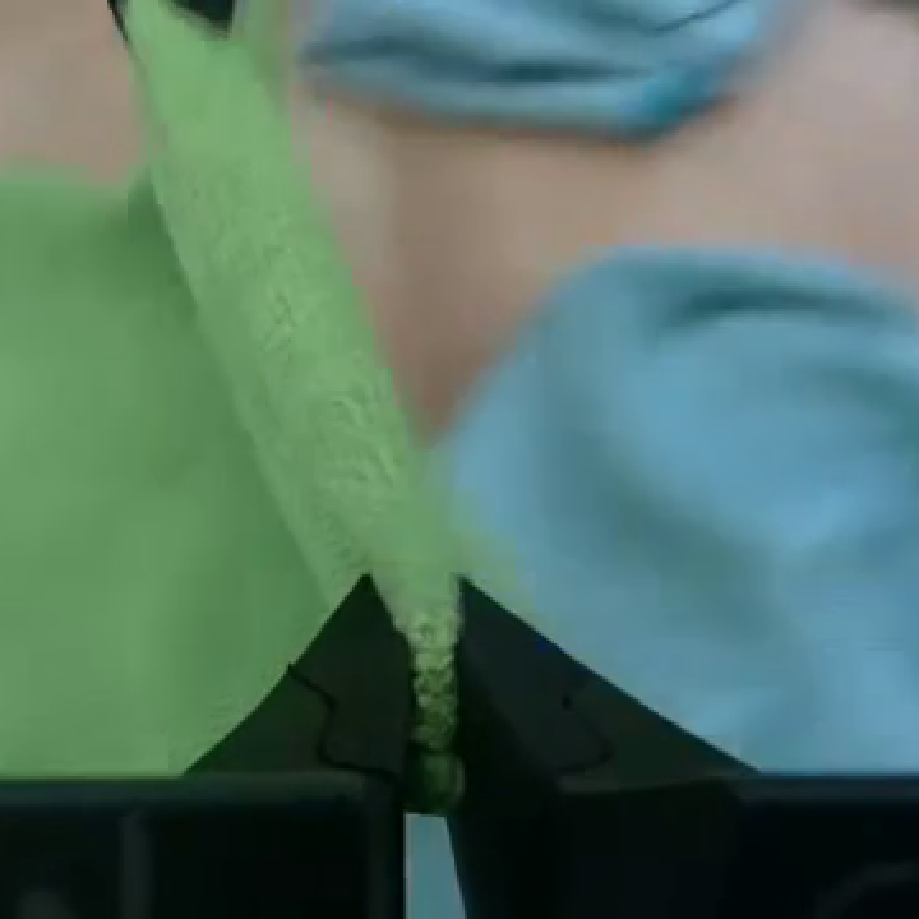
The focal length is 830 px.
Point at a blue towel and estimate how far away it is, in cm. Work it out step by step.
Position in the image: (590, 65)
Endpoints: (310, 67), (739, 67)
Apparent size = 739 - 310 = 429 px
True size ≈ 12.4 cm
Distance = focal length × true size / apparent size = 830 × 12.4 / 429 = 24.0 cm
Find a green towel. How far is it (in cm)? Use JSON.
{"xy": [39, 407], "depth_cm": 17.7}
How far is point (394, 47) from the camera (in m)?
0.233
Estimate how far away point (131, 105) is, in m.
0.235
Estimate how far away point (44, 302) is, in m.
0.193
